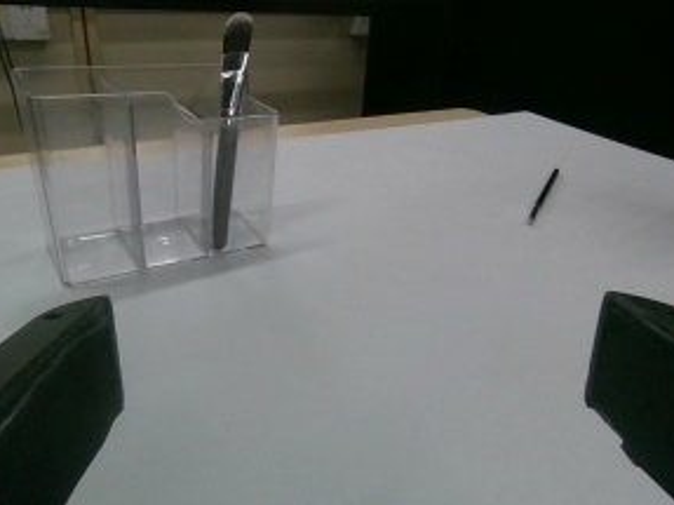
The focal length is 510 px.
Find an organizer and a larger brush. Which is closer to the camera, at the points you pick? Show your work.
Organizer: pixel (120, 123), depth: about 23.9 cm
Larger brush: pixel (238, 27), depth: about 30.4 cm
Comparison: 23.9 < 30.4
Answer: organizer
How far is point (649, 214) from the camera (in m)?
0.437
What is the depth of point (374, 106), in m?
1.501
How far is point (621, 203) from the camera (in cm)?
45.5
